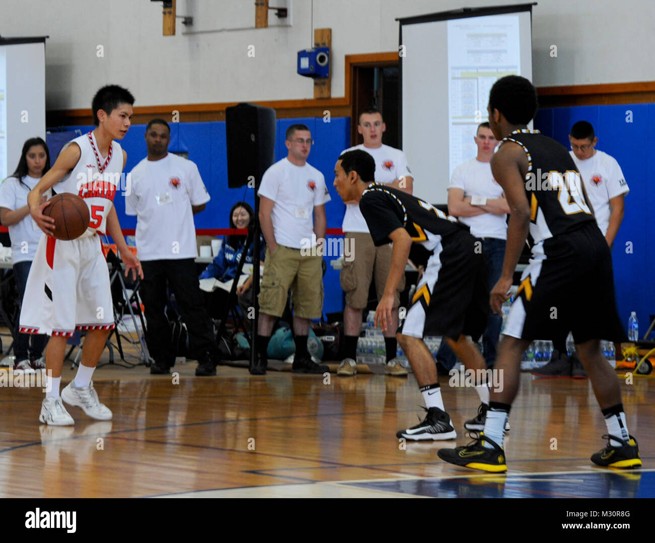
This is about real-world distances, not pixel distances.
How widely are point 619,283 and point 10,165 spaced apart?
9522mm

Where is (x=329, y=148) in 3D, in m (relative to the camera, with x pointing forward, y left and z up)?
(23.34, -0.03, 1.54)

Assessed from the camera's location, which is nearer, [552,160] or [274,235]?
[552,160]

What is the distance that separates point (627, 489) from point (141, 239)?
29.8 ft

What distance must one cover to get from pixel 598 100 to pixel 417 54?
235 cm

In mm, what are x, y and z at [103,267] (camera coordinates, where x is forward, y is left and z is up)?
(10765, 1288, 25)

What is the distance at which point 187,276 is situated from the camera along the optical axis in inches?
611

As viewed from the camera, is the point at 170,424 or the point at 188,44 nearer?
the point at 170,424

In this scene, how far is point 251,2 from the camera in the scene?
24701 mm

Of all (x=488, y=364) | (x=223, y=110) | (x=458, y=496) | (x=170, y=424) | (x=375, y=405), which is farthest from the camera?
(x=223, y=110)

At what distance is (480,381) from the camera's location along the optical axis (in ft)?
33.1

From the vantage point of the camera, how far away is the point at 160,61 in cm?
2582

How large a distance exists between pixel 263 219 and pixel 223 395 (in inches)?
132

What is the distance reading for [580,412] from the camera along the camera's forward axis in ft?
39.6

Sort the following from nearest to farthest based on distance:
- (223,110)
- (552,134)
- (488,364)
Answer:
(488,364), (552,134), (223,110)

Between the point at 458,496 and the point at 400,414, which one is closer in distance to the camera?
the point at 458,496

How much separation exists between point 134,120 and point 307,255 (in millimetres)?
10079

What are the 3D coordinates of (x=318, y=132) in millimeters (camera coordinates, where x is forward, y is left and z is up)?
(23523, 117, 1751)

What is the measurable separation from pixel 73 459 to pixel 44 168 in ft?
25.5

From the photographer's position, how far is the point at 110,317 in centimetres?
1068

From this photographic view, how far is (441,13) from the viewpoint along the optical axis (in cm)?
2117

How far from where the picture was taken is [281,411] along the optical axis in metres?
11.8

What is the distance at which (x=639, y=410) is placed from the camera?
12.2 metres
